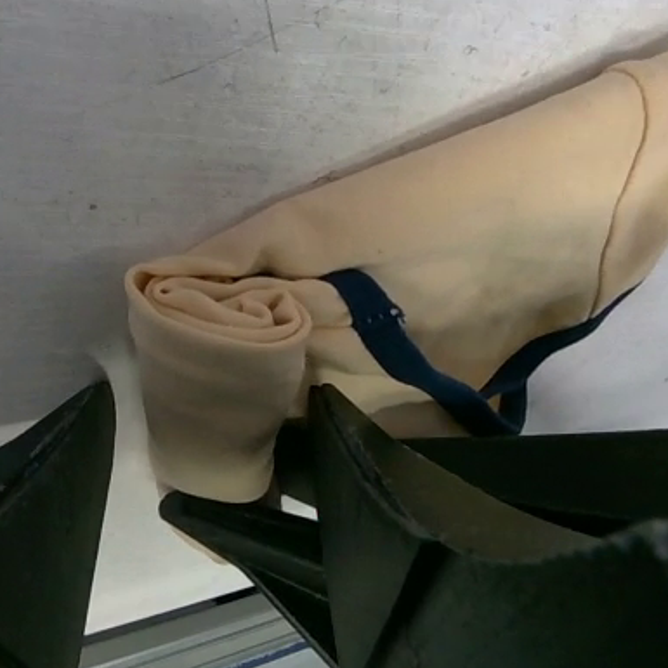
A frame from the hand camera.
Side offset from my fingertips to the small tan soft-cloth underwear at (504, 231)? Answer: Right 6.5 centimeters.
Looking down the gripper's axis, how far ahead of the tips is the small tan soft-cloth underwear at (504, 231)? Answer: About 3.2 centimeters.
